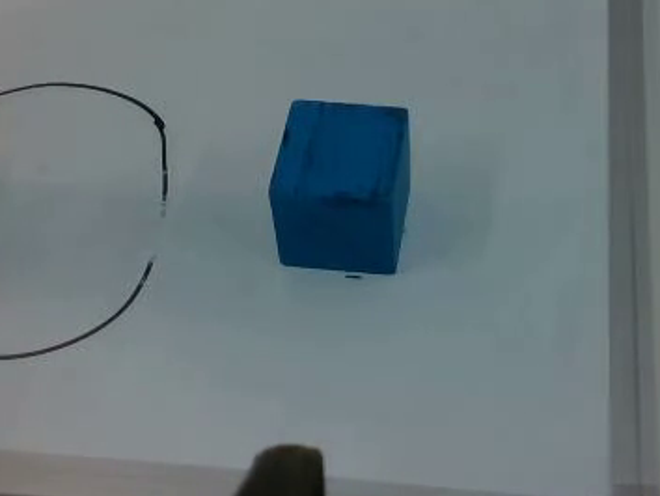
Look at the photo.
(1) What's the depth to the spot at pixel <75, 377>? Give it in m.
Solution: 0.448 m
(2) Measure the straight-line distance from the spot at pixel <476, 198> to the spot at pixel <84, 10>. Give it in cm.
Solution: 23.8 cm
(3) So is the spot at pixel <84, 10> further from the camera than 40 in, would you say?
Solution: no
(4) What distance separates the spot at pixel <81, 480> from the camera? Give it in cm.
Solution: 42.1 cm
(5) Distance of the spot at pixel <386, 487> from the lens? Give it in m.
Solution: 0.404 m
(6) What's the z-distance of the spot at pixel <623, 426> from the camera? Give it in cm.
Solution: 41.2 cm
